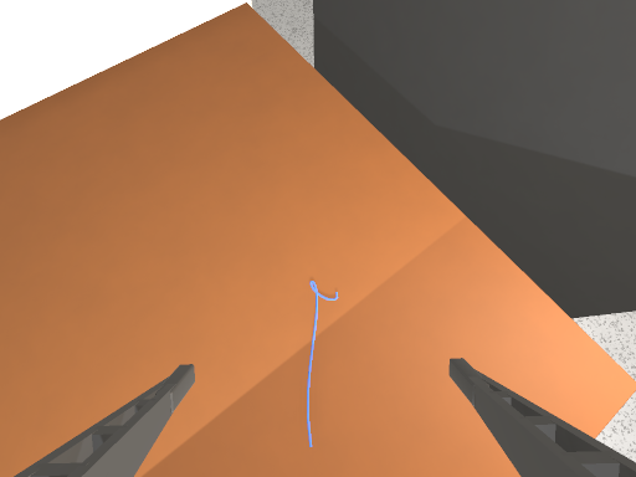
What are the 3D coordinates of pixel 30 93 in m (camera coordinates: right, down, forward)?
(-0.515, -0.259, 0.532)

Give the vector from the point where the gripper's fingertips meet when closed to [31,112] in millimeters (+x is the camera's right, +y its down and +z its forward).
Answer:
(-521, -279, 425)

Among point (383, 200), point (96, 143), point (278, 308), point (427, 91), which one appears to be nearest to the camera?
point (278, 308)

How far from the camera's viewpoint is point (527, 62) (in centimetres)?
44.9

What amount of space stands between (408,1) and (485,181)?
0.385m

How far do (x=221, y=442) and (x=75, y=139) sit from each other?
0.543 m

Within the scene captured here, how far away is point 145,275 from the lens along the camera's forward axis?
434 millimetres

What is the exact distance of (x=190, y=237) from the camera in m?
0.454

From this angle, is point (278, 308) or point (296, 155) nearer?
point (278, 308)

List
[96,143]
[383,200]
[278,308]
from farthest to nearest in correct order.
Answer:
[96,143] > [383,200] > [278,308]

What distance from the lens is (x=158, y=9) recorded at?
1.817ft

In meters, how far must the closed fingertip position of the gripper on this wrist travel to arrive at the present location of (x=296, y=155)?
0.438

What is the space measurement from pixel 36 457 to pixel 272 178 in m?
0.468

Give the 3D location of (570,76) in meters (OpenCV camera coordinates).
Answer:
(0.353, -0.226, 0.415)

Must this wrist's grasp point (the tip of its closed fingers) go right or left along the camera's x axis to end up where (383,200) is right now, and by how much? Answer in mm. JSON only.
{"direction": "right", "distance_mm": 103}

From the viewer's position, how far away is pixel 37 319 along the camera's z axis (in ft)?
1.353

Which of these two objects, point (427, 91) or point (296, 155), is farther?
point (427, 91)

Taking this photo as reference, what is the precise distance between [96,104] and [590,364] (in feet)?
2.897

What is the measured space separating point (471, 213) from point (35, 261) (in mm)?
864

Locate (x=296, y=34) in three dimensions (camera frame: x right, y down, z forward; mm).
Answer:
(-118, -1106, 1608)

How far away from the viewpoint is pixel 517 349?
39.8 cm

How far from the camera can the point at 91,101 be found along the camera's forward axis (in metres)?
0.548

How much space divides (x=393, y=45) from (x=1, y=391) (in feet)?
2.858

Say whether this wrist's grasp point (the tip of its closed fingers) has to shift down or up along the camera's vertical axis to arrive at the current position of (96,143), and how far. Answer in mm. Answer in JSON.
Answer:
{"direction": "up", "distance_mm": 215}

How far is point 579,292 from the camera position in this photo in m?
0.616

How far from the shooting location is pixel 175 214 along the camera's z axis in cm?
46.8
